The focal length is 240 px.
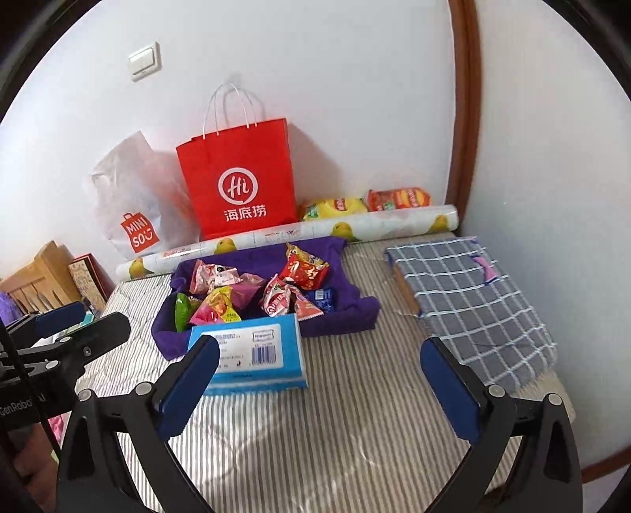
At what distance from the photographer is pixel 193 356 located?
8.9cm

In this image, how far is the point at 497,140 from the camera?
414 millimetres

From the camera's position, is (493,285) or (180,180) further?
(180,180)

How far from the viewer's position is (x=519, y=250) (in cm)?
43.2

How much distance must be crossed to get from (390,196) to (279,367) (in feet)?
1.619

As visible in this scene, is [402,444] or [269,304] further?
[269,304]

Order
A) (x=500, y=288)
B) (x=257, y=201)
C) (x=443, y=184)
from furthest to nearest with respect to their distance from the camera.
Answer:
(x=443, y=184) > (x=257, y=201) > (x=500, y=288)

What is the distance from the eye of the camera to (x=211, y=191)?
0.455 meters

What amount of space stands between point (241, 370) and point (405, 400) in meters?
0.208

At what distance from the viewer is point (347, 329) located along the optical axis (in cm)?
35.8

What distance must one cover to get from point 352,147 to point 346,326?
0.433m

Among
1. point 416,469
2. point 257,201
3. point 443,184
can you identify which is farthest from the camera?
point 443,184

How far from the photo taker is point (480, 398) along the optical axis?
61mm

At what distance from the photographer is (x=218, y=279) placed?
0.374 metres

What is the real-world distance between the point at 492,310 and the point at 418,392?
0.648 feet

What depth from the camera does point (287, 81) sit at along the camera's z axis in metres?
0.417

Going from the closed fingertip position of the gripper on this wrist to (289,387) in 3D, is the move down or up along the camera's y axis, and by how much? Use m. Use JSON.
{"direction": "down", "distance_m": 0.115}

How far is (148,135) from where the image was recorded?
42.2 centimetres

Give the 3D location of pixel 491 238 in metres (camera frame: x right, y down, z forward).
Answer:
(0.460, -0.085, 0.540)

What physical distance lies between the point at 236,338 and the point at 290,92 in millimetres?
507

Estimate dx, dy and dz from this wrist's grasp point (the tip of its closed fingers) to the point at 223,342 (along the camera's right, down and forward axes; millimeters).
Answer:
(-127, 57, 159)

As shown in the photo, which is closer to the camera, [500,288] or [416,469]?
[416,469]

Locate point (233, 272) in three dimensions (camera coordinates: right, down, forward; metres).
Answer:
(-0.157, 0.005, 0.419)

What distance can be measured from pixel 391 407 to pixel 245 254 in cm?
39.3

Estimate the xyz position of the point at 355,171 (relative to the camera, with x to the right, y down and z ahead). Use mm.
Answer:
(89, -253, 592)

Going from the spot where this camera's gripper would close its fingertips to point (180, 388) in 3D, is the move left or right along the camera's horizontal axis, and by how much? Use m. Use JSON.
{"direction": "left", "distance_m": 0.053}

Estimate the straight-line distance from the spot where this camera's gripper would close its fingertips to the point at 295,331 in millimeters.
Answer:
180
